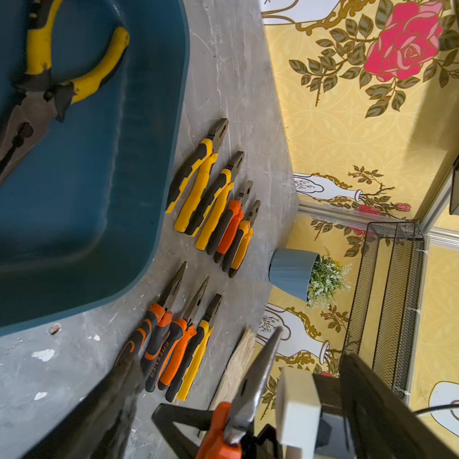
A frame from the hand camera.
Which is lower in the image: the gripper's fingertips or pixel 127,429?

pixel 127,429

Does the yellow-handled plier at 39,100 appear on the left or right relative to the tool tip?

left

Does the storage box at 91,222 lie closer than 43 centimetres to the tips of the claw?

yes

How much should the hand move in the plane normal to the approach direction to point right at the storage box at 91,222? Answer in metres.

left: 0.137 metres, then down: 0.021 metres

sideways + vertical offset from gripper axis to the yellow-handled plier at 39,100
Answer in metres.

left: 0.137 metres, then up: 0.078 metres

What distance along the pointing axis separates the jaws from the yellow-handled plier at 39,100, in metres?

approx. 0.132 metres

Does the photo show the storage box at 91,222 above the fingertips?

yes

